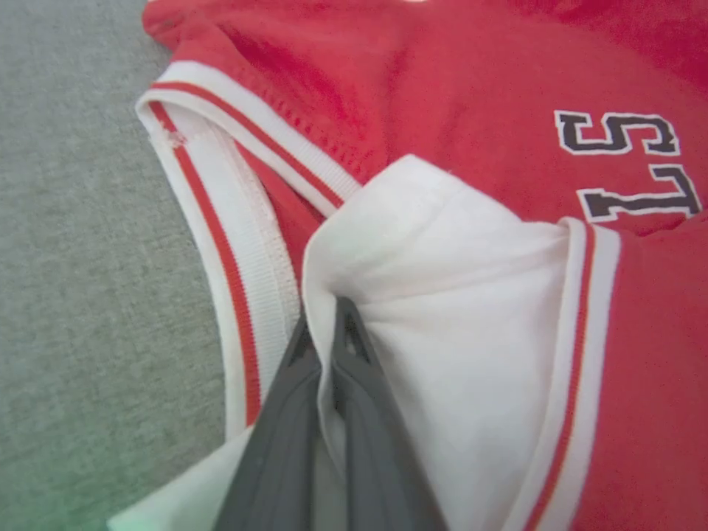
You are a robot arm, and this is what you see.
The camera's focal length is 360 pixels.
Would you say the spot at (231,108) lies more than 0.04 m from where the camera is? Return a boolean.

True

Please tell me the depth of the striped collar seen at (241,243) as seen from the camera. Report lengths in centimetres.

9.6 cm.

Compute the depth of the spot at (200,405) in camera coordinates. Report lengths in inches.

3.2 in.

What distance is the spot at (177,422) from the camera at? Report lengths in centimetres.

8.0 cm.

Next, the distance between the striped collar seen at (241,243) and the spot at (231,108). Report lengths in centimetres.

4.1 cm.

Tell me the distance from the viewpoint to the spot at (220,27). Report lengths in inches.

4.6 in.

